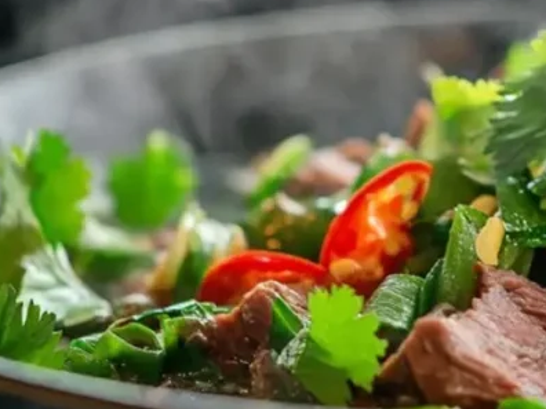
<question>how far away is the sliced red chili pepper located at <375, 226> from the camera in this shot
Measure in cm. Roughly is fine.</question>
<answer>43</answer>
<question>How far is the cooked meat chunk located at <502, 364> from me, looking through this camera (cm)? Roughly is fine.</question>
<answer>37</answer>
